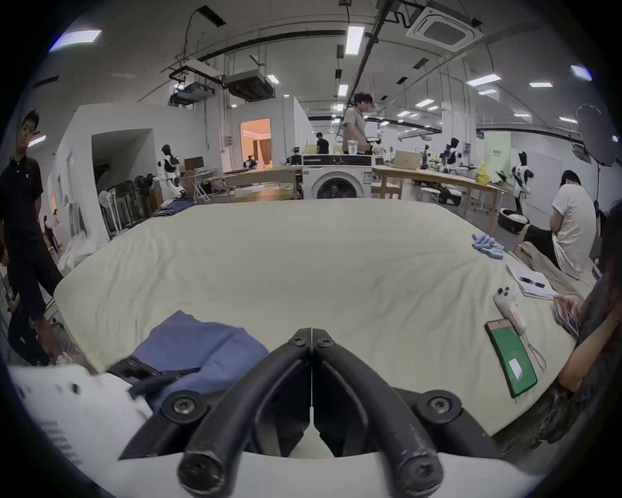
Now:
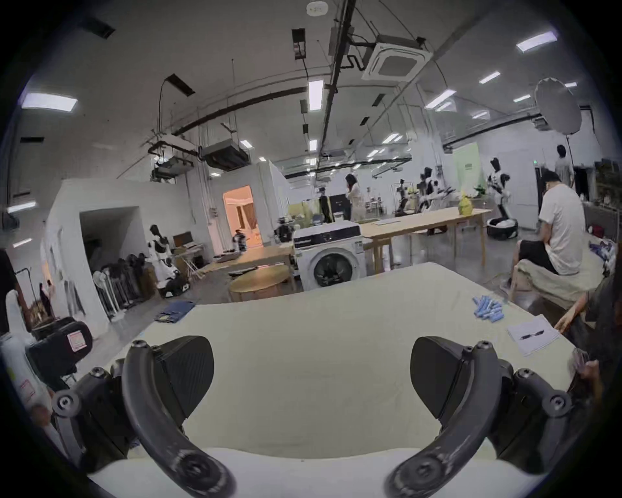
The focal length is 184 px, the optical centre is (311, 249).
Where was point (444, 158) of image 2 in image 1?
[475, 141]
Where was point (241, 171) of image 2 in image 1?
[263, 103]
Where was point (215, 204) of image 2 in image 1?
[232, 133]
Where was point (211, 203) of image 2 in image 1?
[227, 131]
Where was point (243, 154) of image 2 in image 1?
[268, 86]
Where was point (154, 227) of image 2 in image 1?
[166, 146]
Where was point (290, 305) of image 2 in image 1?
[286, 205]
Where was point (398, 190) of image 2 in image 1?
[421, 154]
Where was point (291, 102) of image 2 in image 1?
[327, 44]
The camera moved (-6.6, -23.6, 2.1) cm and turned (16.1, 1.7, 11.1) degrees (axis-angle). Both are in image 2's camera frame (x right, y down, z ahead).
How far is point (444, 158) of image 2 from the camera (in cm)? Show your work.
In image 1: (475, 141)
Lens distortion: too large to triangulate
Depth: about 486.5 cm
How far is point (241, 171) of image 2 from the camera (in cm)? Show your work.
In image 1: (263, 103)
Lens distortion: too large to triangulate
Depth: about 589.4 cm
